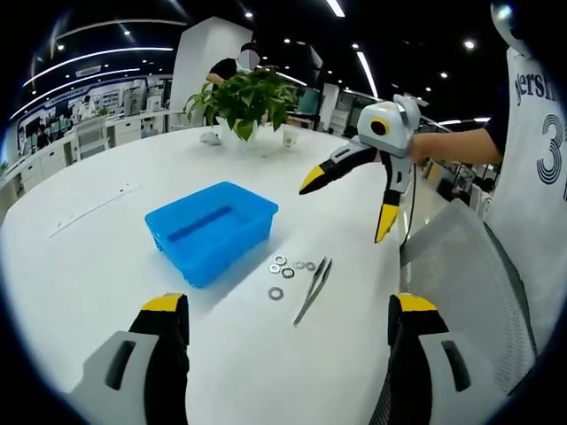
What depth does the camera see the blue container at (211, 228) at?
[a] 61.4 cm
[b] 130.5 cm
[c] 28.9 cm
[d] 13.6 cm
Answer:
c
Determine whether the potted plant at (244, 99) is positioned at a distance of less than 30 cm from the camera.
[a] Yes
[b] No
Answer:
b
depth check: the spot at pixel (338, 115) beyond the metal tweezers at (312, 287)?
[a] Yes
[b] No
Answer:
a
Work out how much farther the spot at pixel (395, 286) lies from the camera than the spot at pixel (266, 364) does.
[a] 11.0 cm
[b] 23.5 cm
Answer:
a
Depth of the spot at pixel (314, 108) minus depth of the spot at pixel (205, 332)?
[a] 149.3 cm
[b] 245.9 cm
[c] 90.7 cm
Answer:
a
